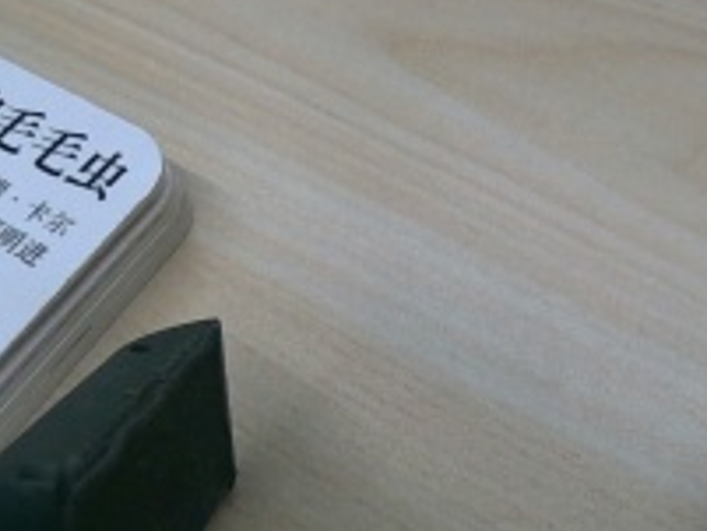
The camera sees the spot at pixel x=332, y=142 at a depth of 13.4cm.
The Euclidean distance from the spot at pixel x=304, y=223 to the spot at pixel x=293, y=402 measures 3.1cm.
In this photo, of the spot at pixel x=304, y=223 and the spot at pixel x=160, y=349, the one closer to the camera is the spot at pixel x=160, y=349.
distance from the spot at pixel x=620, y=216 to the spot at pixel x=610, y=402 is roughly 3.2cm
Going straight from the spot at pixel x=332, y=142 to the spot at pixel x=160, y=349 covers 6.2cm.
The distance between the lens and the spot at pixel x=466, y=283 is 11.5cm.
